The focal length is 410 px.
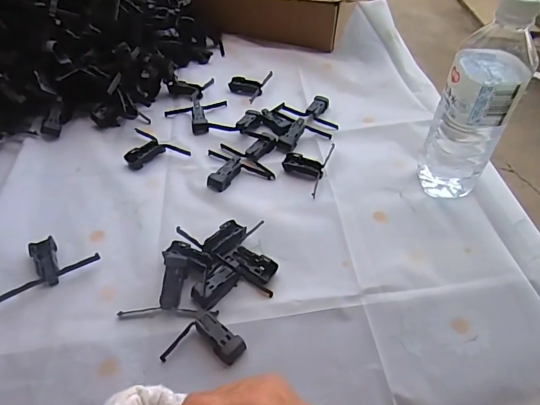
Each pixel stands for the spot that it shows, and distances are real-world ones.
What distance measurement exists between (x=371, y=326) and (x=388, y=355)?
28mm

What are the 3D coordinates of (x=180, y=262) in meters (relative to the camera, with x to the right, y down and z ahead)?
(-0.079, 0.053, 0.365)

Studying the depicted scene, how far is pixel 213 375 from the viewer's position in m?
0.323

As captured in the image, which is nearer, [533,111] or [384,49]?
[384,49]

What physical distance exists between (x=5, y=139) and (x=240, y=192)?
0.954ft

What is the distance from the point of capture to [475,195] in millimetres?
450

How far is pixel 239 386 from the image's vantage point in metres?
0.244

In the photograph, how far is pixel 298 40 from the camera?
2.214ft

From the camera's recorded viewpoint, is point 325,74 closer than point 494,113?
No

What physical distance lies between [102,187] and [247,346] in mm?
243

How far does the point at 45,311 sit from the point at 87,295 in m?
0.033

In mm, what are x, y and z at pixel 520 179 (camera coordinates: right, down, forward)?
(817, -75, 1285)

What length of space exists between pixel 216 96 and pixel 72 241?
28.2 cm

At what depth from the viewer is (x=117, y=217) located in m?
0.427

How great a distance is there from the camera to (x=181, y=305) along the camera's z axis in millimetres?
363

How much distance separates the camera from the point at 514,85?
0.344 m

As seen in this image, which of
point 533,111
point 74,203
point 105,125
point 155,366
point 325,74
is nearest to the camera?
point 155,366

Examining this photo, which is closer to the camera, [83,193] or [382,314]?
[382,314]

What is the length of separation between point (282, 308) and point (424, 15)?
2.133 metres

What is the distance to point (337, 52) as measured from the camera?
67.3 cm

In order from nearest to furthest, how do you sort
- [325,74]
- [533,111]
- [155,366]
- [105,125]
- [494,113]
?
1. [155,366]
2. [494,113]
3. [105,125]
4. [325,74]
5. [533,111]

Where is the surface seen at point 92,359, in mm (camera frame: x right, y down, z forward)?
(-139, 124, 329)

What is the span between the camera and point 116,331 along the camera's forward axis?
34.6cm
